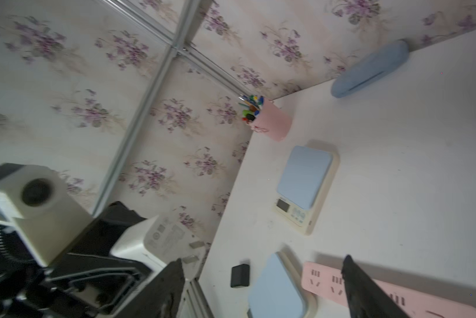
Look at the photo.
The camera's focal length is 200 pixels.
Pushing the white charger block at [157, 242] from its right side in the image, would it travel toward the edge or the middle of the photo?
the edge

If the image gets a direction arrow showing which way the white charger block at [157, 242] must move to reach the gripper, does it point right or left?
right

